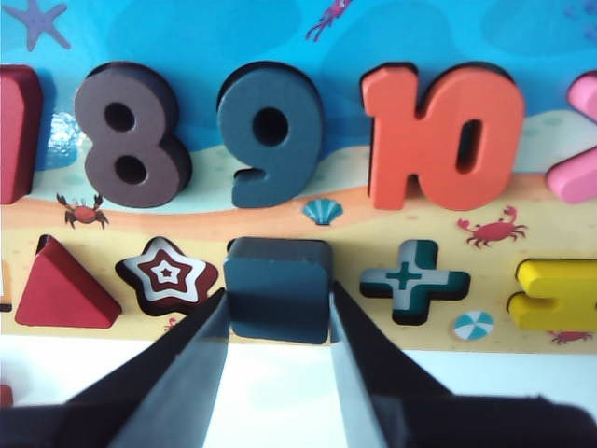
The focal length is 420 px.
From the spot at (x=16, y=51) to the dark blue number nine block @ (x=270, y=130) it is 2.8 inches.
The estimated distance from the spot at (x=335, y=185) to the spot at (x=328, y=406) is 3.9 inches.
The depth of the dark blue number nine block @ (x=270, y=130) is 4.5 inches.
From where the picture was taken, the spot at (x=469, y=176) is about 4.4 inches away.
The range from the camera to the spot at (x=411, y=119) is 4.2 inches.
The spot at (x=503, y=76) appears at a camera distance of 4.0 inches.
The spot at (x=16, y=51) lies at roughly 4.4 inches from the camera.
The actual distance between the spot at (x=411, y=119) and the spot at (x=469, y=176) is close to 0.9 inches.
